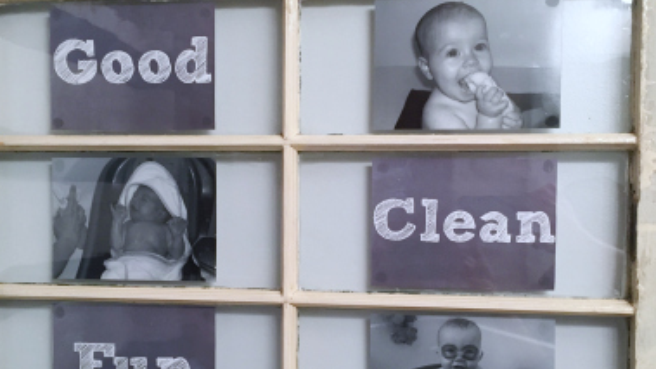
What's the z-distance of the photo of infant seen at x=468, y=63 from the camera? about 84.5 cm
